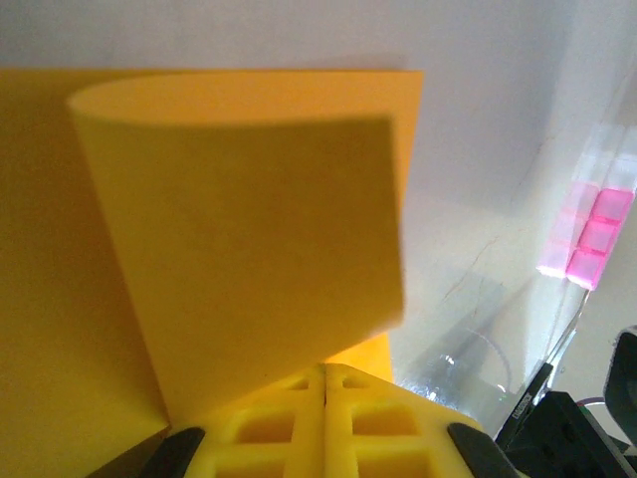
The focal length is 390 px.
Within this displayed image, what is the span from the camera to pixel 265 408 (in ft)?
0.234

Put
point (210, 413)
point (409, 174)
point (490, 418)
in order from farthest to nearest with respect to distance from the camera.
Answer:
point (490, 418)
point (409, 174)
point (210, 413)

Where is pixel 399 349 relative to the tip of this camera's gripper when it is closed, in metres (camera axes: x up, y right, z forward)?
(0.000, 0.024, 0.031)

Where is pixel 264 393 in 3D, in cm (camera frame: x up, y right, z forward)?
(-3.0, -1.1, 7.6)

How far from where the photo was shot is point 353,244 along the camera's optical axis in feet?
0.271

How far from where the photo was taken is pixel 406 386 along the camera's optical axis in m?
0.141

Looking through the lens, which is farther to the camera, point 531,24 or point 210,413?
point 531,24

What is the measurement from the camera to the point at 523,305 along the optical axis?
25.0cm

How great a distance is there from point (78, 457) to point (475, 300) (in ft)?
0.501

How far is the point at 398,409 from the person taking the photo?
7.1cm

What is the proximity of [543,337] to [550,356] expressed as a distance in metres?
0.143

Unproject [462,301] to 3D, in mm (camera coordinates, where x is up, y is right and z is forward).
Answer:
(-25, 57, 156)

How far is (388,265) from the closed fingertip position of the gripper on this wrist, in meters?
0.032

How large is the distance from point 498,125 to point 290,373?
10.1 cm

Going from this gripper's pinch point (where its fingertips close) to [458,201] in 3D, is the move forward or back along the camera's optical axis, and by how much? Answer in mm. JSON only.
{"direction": "forward", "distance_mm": 28}

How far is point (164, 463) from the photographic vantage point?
0.180ft

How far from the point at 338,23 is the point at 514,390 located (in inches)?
15.03

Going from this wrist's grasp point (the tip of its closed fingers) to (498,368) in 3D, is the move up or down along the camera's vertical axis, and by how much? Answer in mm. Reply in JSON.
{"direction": "down", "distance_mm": 52}

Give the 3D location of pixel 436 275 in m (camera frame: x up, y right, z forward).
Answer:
(-0.012, 0.038, 0.128)

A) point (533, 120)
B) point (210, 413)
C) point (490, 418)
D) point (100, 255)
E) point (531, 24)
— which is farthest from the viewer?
point (490, 418)

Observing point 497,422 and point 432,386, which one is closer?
point 432,386

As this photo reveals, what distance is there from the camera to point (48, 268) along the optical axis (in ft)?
0.143

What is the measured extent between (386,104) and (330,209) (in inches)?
0.98

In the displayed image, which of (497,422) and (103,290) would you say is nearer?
(103,290)

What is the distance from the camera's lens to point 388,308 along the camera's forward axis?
0.106 metres

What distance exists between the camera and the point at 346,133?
0.233 feet

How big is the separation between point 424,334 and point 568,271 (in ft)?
0.901
